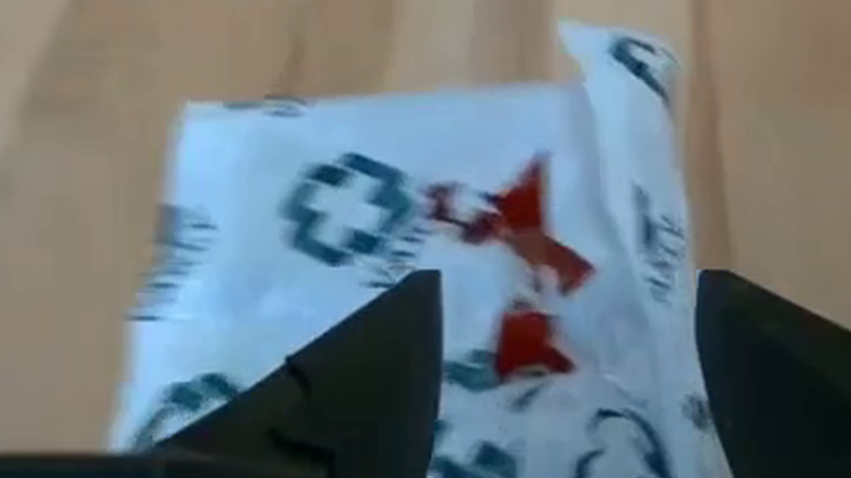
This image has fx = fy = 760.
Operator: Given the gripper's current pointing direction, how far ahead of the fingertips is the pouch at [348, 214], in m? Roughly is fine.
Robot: about 0.03 m
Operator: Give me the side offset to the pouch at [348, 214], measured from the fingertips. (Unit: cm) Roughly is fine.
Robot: 4 cm left
